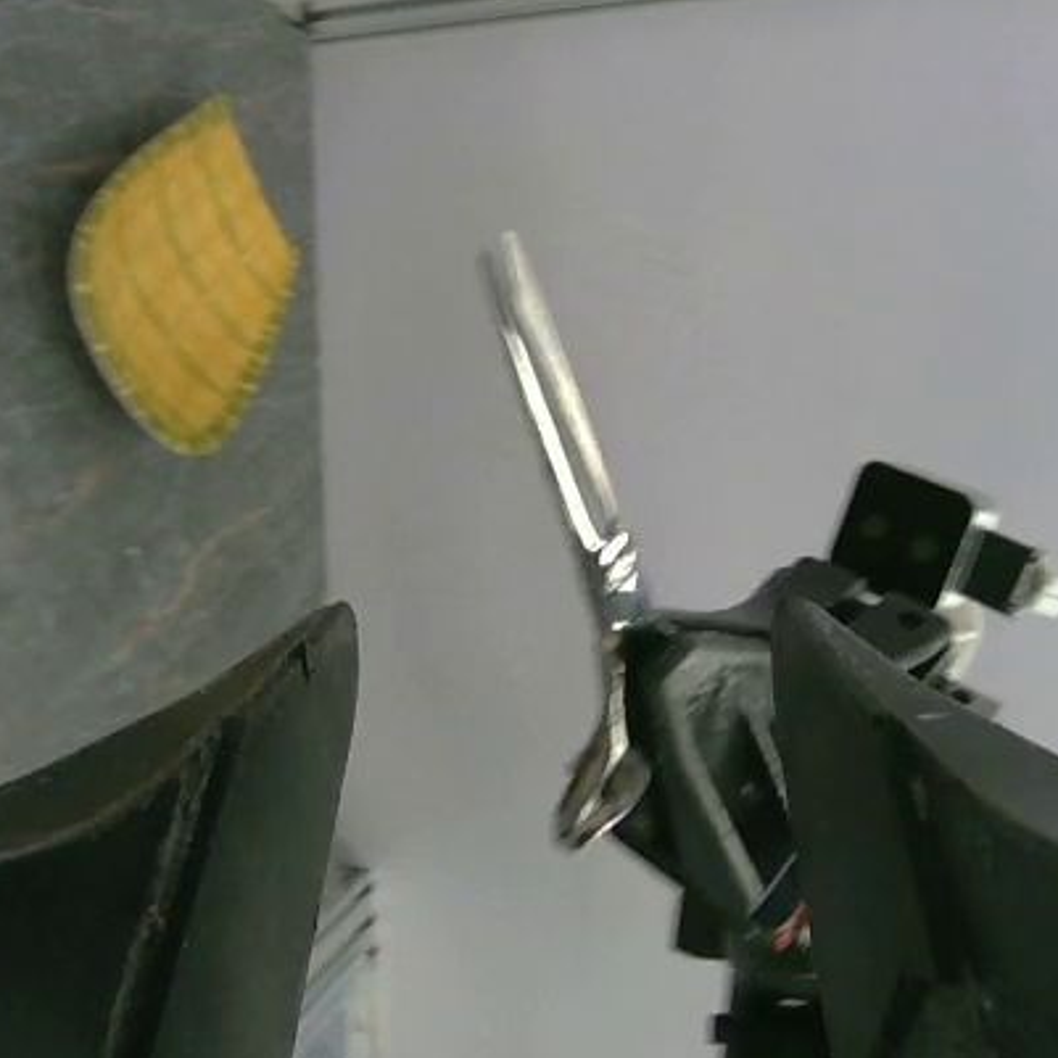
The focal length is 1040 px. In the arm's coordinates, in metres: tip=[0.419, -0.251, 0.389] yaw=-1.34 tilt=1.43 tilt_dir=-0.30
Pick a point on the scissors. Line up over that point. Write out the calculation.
Scissors: at (608, 771)
Going straight down, the gripper lands: left of the picture
Offset right in the picture: about 0.099 m
Offset up in the picture: about -0.034 m
Picture right, in the arm's axes = (cos(yaw), sin(yaw)) = (cos(-1.34), sin(-1.34)) = (0.229, -0.973)
Picture up, in the arm's axes = (-sin(yaw), cos(yaw)) = (0.973, 0.229)
Move = offset right * picture right + offset up * picture up = 0.099 * (0.229, -0.973) + (-0.034) * (0.973, 0.229) = (-0.010, -0.104) m
New position = tip + move = (0.419, -0.251) + (-0.010, -0.104) = (0.409, -0.355) m
Distance to move = sqrt((-0.010)^2 + (-0.104)^2) = 0.104 m
Lined up before the move (within 0.02 m)? 0.104 >= 0.02, so no
